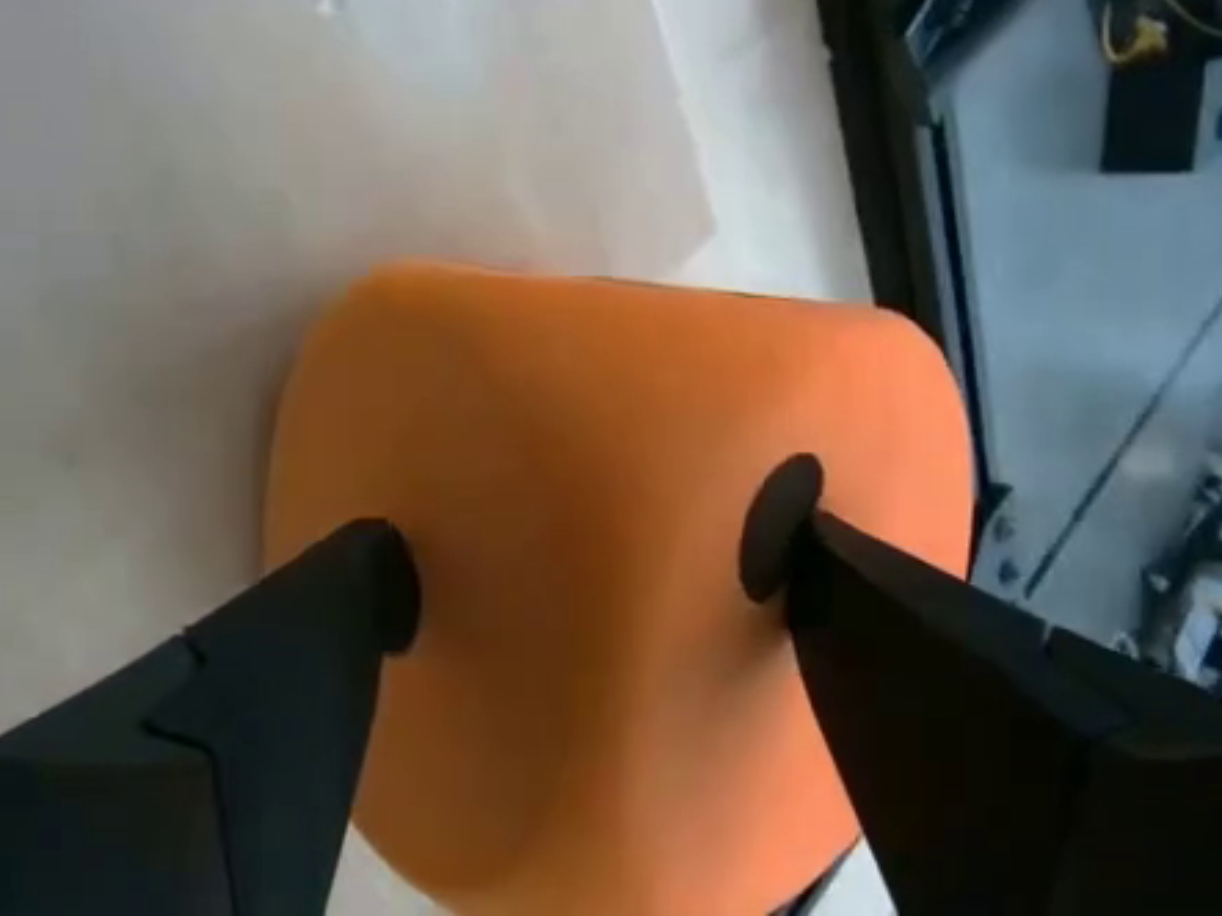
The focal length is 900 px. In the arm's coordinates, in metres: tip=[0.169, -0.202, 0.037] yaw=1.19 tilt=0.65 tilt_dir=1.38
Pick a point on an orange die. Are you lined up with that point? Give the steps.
Orange die: at (580, 420)
Going straight down, the gripper lands at: (609, 569)
Offset right in the picture ≈ -0.011 m
Offset up in the picture ≈ 0.022 m
Picture right, in the arm's axes = (cos(yaw), sin(yaw)) = (cos(1.19), sin(1.19)) = (0.372, 0.928)
Picture up, in the arm's axes = (-sin(yaw), cos(yaw)) = (-0.928, 0.372)
Move = offset right × picture right + offset up × picture up = -0.011 × (0.372, 0.928) + 0.022 × (-0.928, 0.372) = (-0.025, -0.002) m
New position = tip + move = (0.169, -0.202) + (-0.025, -0.002) = (0.144, -0.204) m
Length of the move = √((-0.025)² + (-0.002)²) = 0.025 m
Lined up (within 0.02 m)? 0.025 ≥ 0.02, so no
